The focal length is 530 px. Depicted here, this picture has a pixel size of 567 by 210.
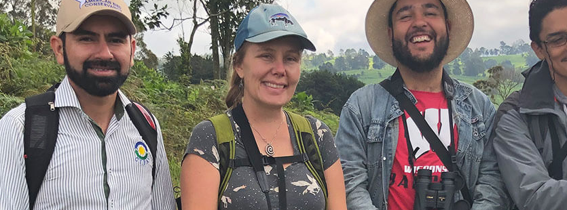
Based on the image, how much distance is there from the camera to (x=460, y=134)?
3.01m

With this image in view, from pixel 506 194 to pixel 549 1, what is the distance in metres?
1.10

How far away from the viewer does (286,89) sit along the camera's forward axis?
256cm

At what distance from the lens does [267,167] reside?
8.01 ft

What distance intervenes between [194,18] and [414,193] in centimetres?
1760

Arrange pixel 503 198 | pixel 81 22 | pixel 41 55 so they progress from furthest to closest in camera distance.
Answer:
pixel 41 55
pixel 503 198
pixel 81 22

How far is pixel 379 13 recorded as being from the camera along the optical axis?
11.1 feet

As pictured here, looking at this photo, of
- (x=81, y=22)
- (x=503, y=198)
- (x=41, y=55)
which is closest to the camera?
(x=81, y=22)

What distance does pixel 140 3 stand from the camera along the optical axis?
1925 centimetres

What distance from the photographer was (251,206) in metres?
2.34

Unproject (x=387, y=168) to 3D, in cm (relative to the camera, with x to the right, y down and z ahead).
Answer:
(59, 36, 296)

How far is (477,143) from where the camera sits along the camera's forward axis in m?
3.02

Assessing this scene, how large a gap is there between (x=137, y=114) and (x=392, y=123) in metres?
1.40

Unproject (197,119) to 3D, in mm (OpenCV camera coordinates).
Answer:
(-1271, 222, 8094)

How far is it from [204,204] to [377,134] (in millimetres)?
1153

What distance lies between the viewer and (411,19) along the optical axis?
10.4ft

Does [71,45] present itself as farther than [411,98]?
No

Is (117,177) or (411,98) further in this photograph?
(411,98)

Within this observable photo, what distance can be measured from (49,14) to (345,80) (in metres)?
17.4

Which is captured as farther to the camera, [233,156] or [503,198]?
[503,198]

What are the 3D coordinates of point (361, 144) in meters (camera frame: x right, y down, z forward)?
(0.46, 0.23, 3.06)

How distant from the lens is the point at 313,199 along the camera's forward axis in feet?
7.93

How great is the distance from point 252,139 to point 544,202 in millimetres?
1420
